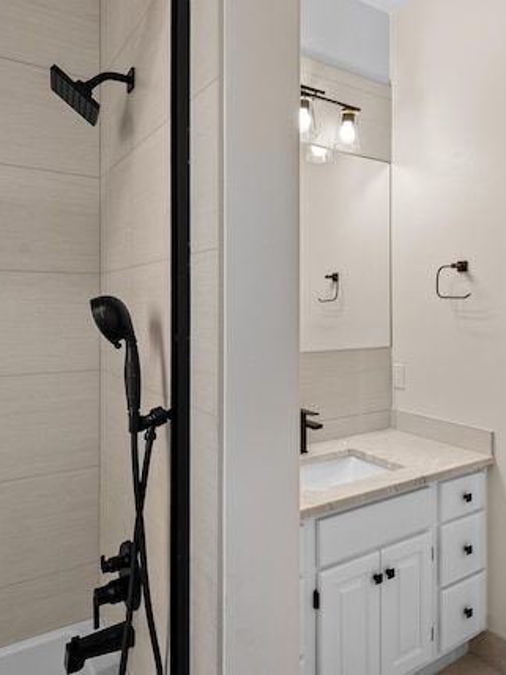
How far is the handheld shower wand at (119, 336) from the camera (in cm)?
107.9
